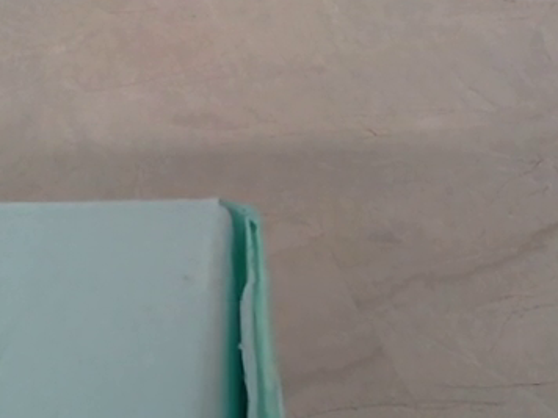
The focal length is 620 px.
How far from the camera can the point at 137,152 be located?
32.2 centimetres

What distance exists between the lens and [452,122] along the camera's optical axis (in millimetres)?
306

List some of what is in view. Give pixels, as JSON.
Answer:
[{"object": "doubled side wall", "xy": [254, 409]}]

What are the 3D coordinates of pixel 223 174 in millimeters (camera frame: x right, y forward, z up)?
(-28, 306, 17)

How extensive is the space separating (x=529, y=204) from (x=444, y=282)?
0.176 feet

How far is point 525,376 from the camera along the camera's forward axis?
9.13 inches

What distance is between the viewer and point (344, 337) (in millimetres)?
249

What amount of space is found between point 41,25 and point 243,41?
14.0cm

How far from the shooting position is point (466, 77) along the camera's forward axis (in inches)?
12.67

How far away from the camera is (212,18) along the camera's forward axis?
1.236 ft

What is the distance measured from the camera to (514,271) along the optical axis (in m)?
0.257

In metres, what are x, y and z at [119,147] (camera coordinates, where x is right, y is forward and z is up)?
(-0.085, 0.326, 0.032)

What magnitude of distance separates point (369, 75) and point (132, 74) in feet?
0.441

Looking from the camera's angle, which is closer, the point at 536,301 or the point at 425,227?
the point at 536,301

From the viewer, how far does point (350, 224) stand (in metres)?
0.280

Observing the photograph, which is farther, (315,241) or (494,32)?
(494,32)

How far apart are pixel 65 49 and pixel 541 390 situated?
0.320 metres
